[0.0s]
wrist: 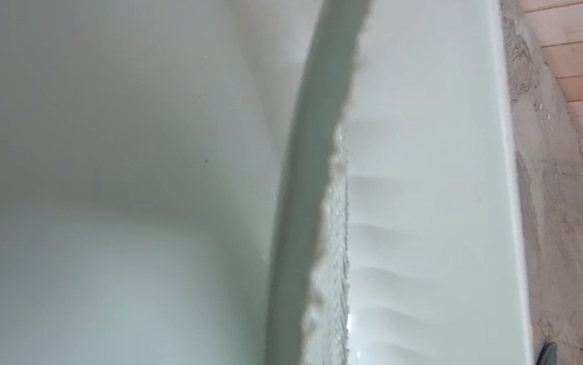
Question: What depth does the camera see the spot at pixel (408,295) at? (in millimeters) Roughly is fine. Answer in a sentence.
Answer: It's roughly 176mm from the lens.

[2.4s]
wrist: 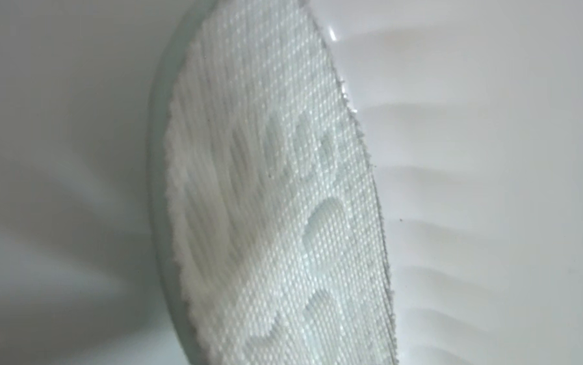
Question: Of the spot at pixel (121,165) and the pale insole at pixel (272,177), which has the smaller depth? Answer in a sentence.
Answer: The closer one is the spot at pixel (121,165).

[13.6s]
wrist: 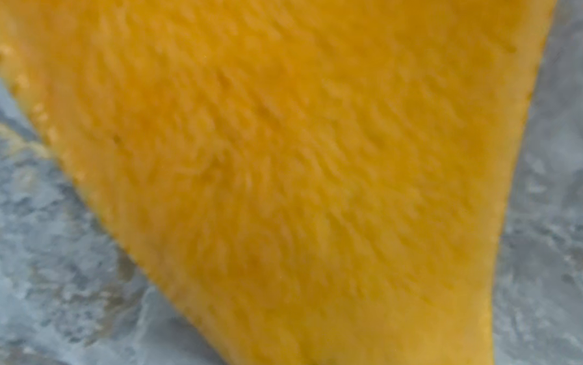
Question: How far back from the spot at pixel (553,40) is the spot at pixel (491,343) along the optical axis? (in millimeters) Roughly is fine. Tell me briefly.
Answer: Something like 33mm.

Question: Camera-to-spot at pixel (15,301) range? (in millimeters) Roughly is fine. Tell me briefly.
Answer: Close to 85mm.

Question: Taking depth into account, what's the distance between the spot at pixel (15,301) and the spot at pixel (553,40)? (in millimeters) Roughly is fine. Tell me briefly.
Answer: Roughly 103mm.

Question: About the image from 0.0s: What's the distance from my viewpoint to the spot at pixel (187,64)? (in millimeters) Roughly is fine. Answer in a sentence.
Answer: It's about 120mm away.

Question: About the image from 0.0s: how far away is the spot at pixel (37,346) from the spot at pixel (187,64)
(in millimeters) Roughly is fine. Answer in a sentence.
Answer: They're about 74mm apart.

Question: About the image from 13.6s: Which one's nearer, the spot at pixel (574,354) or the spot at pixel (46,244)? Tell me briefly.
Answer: the spot at pixel (46,244)

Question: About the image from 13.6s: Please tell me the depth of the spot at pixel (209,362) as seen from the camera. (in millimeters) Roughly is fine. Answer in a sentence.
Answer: It's about 97mm away.

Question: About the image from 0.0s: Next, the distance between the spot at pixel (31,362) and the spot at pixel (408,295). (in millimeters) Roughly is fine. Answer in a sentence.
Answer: I get 128mm.

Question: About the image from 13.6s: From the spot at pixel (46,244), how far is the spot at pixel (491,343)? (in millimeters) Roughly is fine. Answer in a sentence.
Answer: That's roughly 92mm.

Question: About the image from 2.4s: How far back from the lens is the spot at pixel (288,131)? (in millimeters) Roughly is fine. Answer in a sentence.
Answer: The depth is 114mm.

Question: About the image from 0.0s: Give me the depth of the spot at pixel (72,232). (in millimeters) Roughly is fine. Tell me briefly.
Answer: Somewhere near 104mm.

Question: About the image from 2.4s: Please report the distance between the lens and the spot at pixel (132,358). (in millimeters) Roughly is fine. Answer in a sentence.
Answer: That's 102mm.

